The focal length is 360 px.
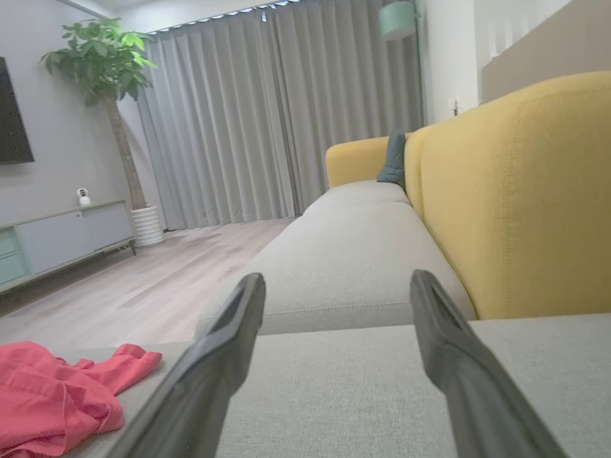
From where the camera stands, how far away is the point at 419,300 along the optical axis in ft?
0.31

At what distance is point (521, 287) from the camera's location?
53.6 cm

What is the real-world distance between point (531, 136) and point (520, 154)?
0.092 feet

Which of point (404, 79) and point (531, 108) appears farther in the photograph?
point (404, 79)

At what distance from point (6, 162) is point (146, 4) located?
228.6cm

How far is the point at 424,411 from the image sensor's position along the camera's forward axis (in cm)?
29.2

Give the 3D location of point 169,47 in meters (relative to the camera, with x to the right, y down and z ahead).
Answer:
(-1.414, -1.888, 3.962)

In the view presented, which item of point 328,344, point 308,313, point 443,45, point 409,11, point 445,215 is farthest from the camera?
point 409,11

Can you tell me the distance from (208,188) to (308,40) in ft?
6.13

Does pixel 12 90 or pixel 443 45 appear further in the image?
pixel 12 90

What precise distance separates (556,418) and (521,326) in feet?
0.57

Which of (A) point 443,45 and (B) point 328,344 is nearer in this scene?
(B) point 328,344

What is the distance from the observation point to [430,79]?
305.1 centimetres

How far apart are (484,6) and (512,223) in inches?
60.91

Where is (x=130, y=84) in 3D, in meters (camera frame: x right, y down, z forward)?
(-1.531, -1.264, 3.340)

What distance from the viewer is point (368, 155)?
2.81 meters

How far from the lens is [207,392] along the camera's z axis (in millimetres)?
72

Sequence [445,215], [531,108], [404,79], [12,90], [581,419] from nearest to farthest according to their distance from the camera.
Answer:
[581,419], [531,108], [445,215], [12,90], [404,79]

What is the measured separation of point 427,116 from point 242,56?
77.05 inches

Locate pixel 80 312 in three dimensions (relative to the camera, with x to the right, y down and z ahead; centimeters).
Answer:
(-118.8, 44.5, 194.1)

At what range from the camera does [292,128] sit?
3865mm

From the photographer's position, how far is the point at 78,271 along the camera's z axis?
2937 mm

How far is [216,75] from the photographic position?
390.8 cm
